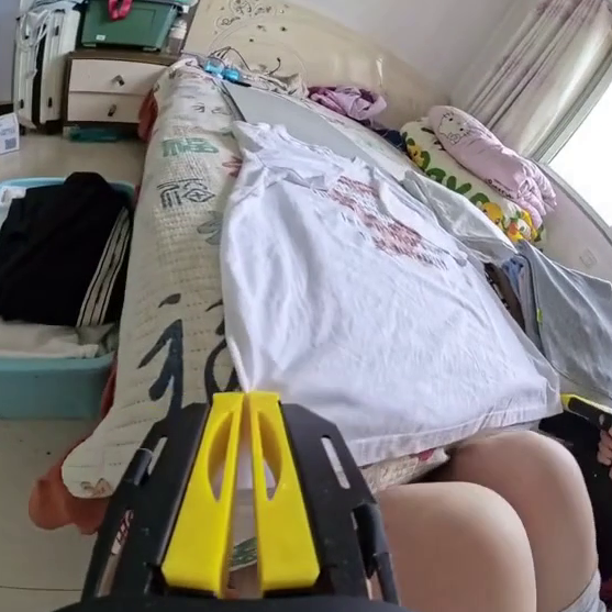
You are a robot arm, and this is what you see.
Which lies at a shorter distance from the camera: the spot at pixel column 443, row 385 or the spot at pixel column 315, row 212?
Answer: The spot at pixel column 443, row 385
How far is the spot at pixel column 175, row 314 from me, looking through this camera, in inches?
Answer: 10.3 inches
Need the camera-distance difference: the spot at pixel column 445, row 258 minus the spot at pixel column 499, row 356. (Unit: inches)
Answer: 7.4 inches
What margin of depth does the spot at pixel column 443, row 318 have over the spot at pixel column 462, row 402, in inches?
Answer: 4.4 inches
